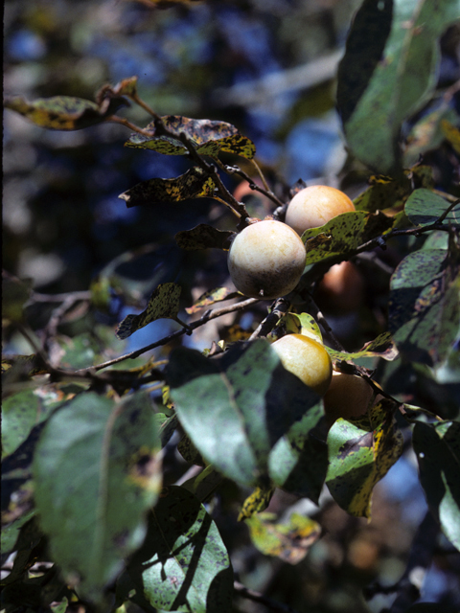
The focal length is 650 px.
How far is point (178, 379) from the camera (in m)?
0.246
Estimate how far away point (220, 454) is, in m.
0.227
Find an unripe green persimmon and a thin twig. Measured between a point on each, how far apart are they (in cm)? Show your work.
Unripe green persimmon: pixel (266, 260), depth ≈ 29.3 cm
Thin twig: pixel (176, 334), depth ≈ 30.0 cm
Offset in the image plane ≈ 5.3 cm
Depth offset = 30.0 − 29.3 = 0.7 cm
Total distance = √(offset in the image plane² + depth offset²) = √(5.3² + 0.7²) = 5.3 cm
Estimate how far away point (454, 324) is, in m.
0.246
